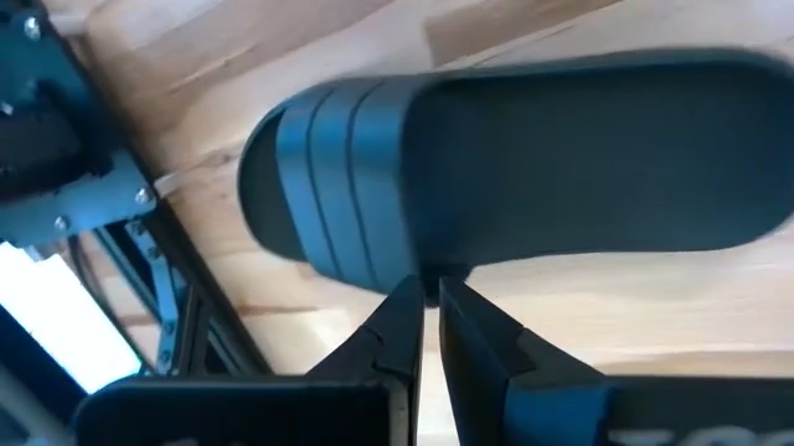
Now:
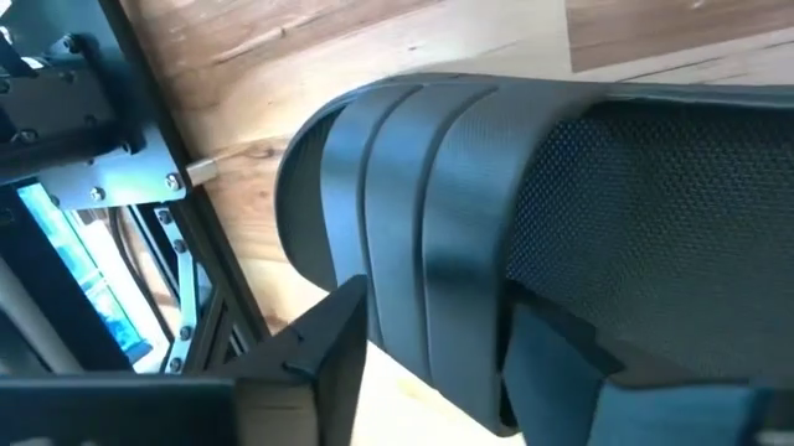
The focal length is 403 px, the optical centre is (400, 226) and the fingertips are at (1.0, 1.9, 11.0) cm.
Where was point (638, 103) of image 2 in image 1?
[469, 80]
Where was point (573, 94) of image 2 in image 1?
[431, 78]
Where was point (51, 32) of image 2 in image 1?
[17, 84]
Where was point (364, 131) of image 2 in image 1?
[303, 126]
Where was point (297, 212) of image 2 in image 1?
[260, 200]
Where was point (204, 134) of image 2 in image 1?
[164, 152]
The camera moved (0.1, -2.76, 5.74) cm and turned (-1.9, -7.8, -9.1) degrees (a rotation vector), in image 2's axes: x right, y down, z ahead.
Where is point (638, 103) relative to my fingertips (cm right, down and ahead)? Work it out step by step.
Match in image 1: (469, 80)
Lens distortion: small
With the camera's turn undone = (469, 80) rotated by (1.9, 7.8, 9.1) degrees = (553, 77)
Shift in x = 553 − 638 = -85 px
Pixels from centre = 553 − 400 = 153 px
Depth = (focal length × move right − pixels from centre × move ahead) / shift = (403 × 0.1 − 153 × 5.74) / (-85) = (40.3 − 878.22) / (-85) = -837.92 / (-85) = 9.9 cm
Right of the camera = (x − centre x) × depth / focal length = (638 − 400) × 9.9 / 403 = 5.8 cm
Down from the camera = (y − centre y) × depth / focal length = (103 − 226) × 9.9 / 403 = -3.0 cm
Offset = (right, down, depth) − fingertips = (5.8, -3.0, 9.9) − (1.0, 1.9, 11.0) = (4.8, -4.9, -1.1) cm
Is that point where the fingertips would close? no
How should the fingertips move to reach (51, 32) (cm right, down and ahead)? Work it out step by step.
Match in image 1: (17, 84)
Lens distortion: small
With the camera's turn undone = (17, 84) rotated by (1.9, 7.8, 9.1) degrees = (130, 35)
Shift in x = 130 − 51 = 79 px
Pixels from centre = 130 − 400 = -270 px
Depth = (focal length × move right − pixels from centre × move ahead) / shift = (403 × 0.1 − (-270) × 5.74) / 79 = (40.3 − (-1549.8)) / 79 = 1590.1 / 79 = 20.1 cm
Right of the camera ≈ -17.6 cm
Down from the camera ≈ -9.8 cm
Offset = (right, down, depth) − fingertips = (-17.6, -9.8, 20.1) − (1.0, 1.9, 11.0) = (-18.6, -11.7, 9.1) cm
Is that point where the fingertips would close? no
